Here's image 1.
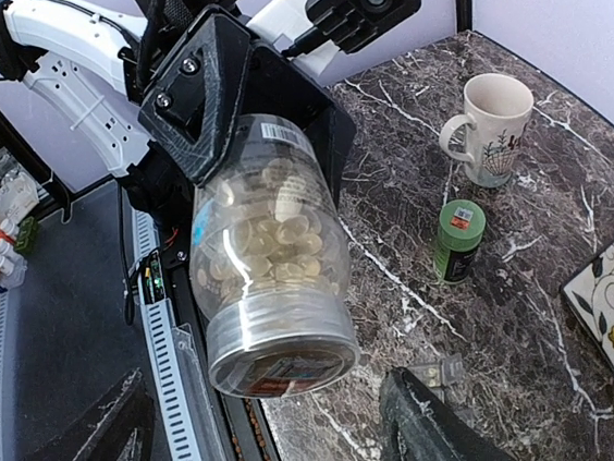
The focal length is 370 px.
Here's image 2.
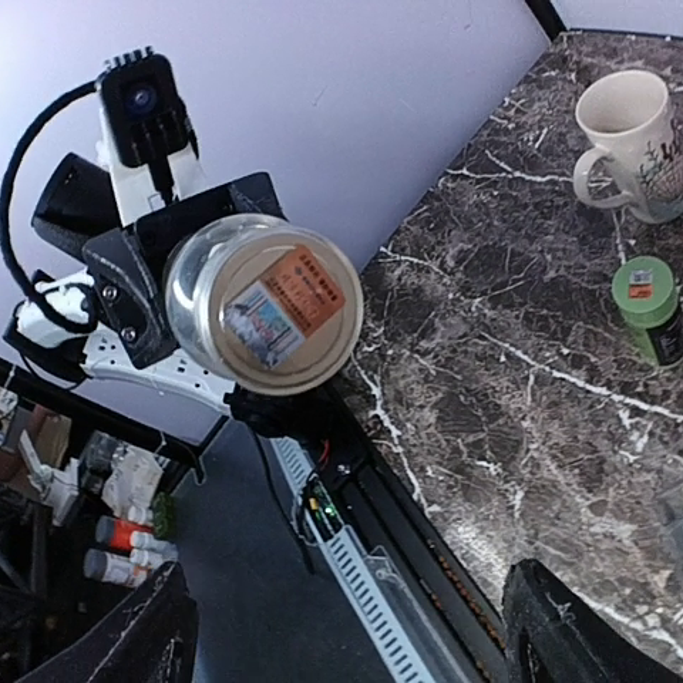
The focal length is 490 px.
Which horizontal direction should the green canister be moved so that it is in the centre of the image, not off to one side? left
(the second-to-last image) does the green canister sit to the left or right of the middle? right
